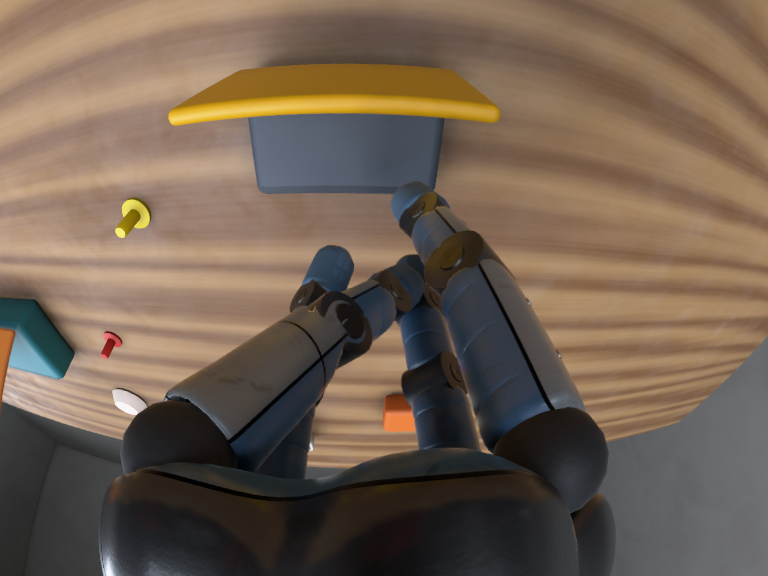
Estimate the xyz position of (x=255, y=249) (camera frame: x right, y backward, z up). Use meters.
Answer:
(-0.088, -0.232, 0.026)

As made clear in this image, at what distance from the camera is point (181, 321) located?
282 millimetres

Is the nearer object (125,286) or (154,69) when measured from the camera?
(154,69)

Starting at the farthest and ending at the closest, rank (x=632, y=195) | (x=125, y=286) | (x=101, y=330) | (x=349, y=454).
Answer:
1. (x=349, y=454)
2. (x=101, y=330)
3. (x=125, y=286)
4. (x=632, y=195)

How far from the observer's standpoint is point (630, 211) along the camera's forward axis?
215 mm

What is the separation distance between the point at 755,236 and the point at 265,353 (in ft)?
1.48

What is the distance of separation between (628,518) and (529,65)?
8.858ft

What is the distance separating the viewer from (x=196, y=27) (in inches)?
5.09

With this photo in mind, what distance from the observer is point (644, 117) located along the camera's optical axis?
164 mm

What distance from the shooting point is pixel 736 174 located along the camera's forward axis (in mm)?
182

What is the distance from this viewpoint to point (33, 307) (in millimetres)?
249

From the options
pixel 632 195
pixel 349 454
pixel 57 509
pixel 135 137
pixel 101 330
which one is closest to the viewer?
pixel 135 137

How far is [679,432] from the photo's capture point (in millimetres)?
1383

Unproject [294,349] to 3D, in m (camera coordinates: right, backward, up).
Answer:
(-0.017, -0.066, -0.012)

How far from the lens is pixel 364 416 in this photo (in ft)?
1.34

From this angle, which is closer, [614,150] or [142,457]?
[142,457]

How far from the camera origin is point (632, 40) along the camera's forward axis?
13.2 centimetres

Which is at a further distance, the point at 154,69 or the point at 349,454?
the point at 349,454

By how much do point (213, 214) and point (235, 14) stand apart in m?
0.13

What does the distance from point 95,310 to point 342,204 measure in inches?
10.91

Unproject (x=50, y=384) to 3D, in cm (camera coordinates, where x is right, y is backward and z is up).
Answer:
(-56.0, -39.3, -16.2)

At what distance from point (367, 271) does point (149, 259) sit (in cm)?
17.1

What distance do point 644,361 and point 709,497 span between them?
1.78 meters
